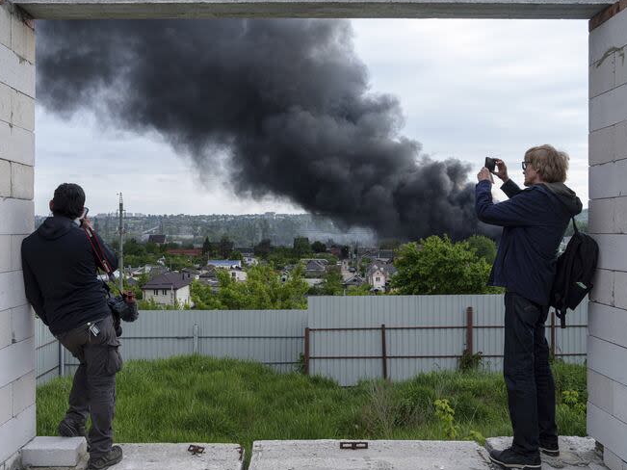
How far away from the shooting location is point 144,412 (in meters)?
7.56

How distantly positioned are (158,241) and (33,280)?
6799 cm

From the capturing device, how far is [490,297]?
60.2 feet

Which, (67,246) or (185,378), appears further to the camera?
(185,378)

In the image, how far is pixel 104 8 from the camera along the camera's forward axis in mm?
3616

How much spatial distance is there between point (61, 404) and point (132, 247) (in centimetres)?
6102

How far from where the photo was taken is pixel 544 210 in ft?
11.3

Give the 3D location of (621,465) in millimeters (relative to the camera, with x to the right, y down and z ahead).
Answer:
(1735, 1300, 3524)

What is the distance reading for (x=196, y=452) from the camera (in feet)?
12.9

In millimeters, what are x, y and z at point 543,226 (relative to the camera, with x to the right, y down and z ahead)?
(1279, -45, 3471)

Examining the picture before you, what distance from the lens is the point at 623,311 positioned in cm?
344

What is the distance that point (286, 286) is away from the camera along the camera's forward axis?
38.2 meters

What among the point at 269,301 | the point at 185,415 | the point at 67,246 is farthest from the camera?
the point at 269,301

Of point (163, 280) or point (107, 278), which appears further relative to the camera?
point (163, 280)

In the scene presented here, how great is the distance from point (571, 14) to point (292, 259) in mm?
64805

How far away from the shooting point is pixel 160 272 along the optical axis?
195ft

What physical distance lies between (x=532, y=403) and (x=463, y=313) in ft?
49.3

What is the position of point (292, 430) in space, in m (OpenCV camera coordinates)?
(-0.25, 2.27, 7.17)

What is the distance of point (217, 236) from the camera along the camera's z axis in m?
76.0

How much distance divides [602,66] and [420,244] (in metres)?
34.0

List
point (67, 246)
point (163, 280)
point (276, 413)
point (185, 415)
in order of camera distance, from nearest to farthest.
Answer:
point (67, 246), point (185, 415), point (276, 413), point (163, 280)

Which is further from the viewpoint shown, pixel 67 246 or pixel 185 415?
pixel 185 415

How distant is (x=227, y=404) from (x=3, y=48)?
23.3 feet
